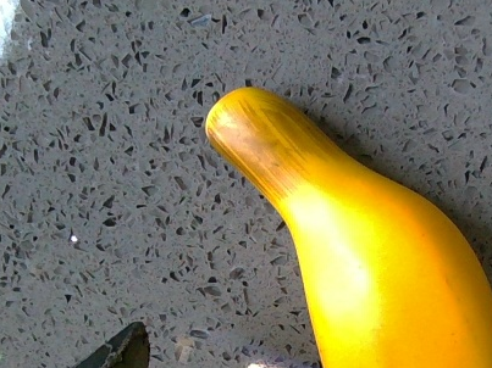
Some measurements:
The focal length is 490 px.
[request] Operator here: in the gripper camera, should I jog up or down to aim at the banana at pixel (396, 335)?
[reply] Up
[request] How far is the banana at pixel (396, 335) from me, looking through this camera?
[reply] 8.4 cm
